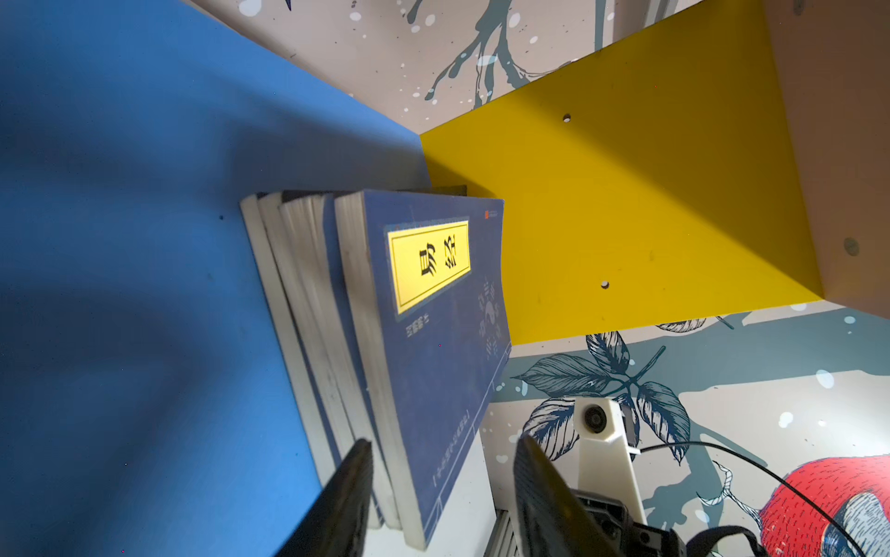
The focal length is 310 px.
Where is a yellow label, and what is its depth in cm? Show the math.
Position in the image: (431, 250)
Opposite edges: (426, 226), (436, 291)
Size in pixels = √((436 − 426)² + (291 − 226)²) = 66 px
Actual size ≈ 3.1 cm
Depth = focal length × actual size / size in pixels = 310 × 3.1 / 66 = 14.6 cm
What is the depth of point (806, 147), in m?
0.192
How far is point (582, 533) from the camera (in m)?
0.061
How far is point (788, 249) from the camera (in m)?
0.208
